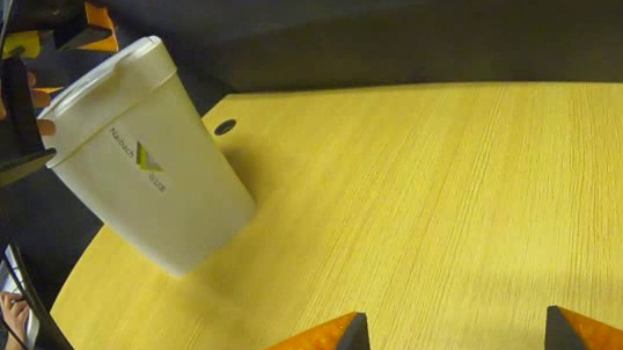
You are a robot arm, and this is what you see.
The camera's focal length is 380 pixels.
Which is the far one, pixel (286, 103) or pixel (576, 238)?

pixel (286, 103)

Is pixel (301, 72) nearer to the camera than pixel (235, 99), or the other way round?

pixel (301, 72)

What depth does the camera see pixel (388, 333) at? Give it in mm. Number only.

328

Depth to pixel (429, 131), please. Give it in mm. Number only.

529

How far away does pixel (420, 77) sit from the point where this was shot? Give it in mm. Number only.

590

